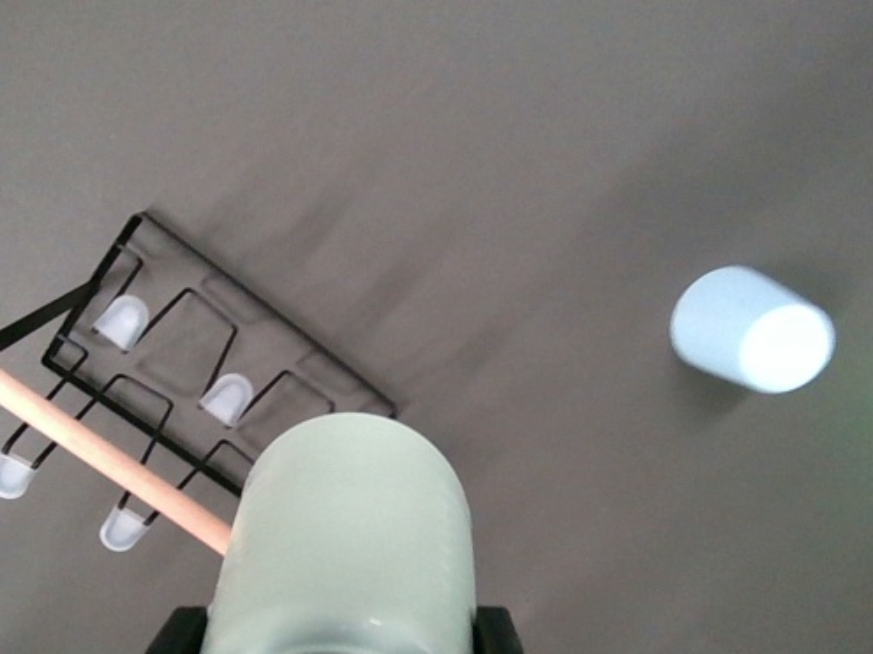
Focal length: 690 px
A grasp on the light blue cup at (750, 330) requires a jaw opening of about 0.068 m.
From where the picture was taken, the light blue cup at (750, 330) is about 0.411 m away.
